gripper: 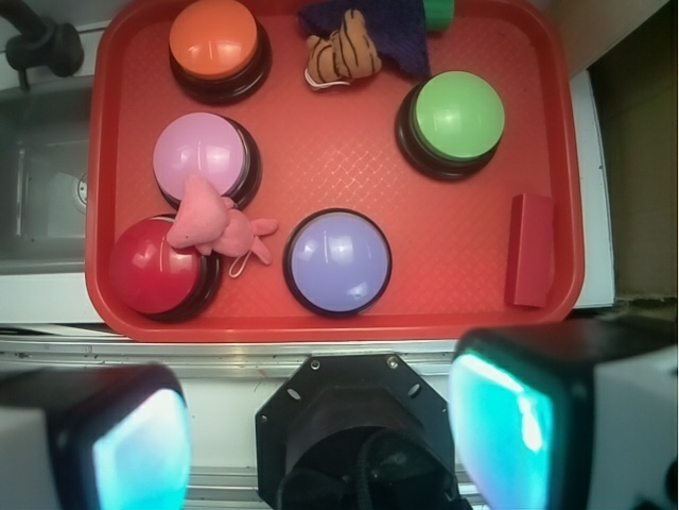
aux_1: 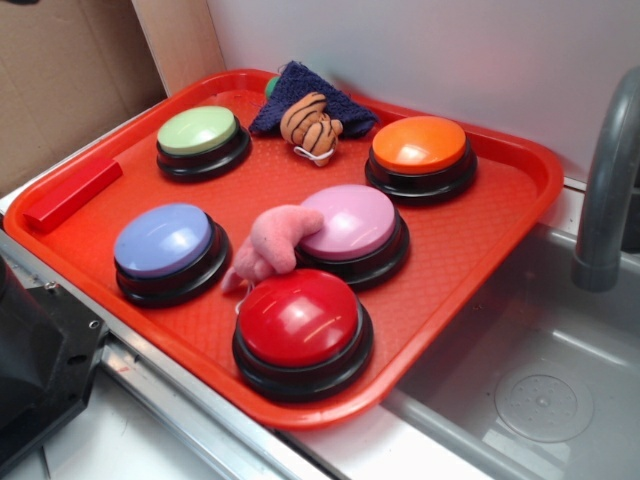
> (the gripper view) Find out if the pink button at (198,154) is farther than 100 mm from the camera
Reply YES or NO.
YES
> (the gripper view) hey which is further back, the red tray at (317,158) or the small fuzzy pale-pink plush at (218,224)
red tray
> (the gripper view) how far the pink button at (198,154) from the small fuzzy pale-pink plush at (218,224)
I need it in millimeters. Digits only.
61
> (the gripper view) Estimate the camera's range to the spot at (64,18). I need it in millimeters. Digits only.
292
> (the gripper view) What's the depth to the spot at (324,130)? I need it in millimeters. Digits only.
290
